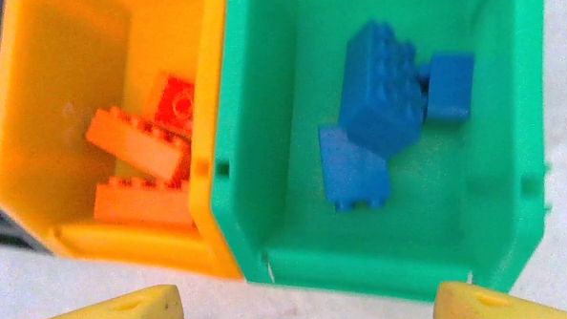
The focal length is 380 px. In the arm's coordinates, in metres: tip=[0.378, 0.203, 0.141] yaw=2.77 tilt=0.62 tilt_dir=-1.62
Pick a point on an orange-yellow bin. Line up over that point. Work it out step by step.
Orange-yellow bin: pixel (205, 122)
Going straight down, the gripper lands at: (346, 260)
Offset right in the picture ≈ -0.052 m
Offset up in the picture ≈ 0.059 m
Picture right, in the arm's axes = (cos(yaw), sin(yaw)) = (cos(2.77), sin(2.77)) = (-0.932, 0.363)
Picture up, in the arm's axes = (-sin(yaw), cos(yaw)) = (-0.363, -0.932)
Move = offset right · picture right + offset up · picture up = -0.052 · (-0.932, 0.363) + 0.059 · (-0.363, -0.932) = (0.027, -0.074) m
Target = tip + move = (0.378, 0.203) + (0.027, -0.074) = (0.405, 0.129) m
Length of the move = √(0.027² + (-0.074)²) = 0.079 m
Lined up already (within 0.02 m)? 0.079 ≥ 0.02, so no
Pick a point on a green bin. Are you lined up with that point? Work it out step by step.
Green bin: pixel (382, 270)
Going straight down, the gripper lands at: (346, 260)
Offset right in the picture ≈ 0.016 m
Offset up in the picture ≈ -0.005 m
Picture right, in the arm's axes = (cos(yaw), sin(yaw)) = (cos(2.77), sin(2.77)) = (-0.932, 0.363)
Picture up, in the arm's axes = (-sin(yaw), cos(yaw)) = (-0.363, -0.932)
Move = offset right · picture right + offset up · picture up = 0.016 · (-0.932, 0.363) + (-0.005) · (-0.363, -0.932) = (-0.013, 0.010) m
Target = tip + move = (0.378, 0.203) + (-0.013, 0.010) = (0.365, 0.213) m
Length of the move = √((-0.013)² + 0.010²) = 0.016 m
Lined up (within 0.02 m)? 0.016 < 0.02, so yes
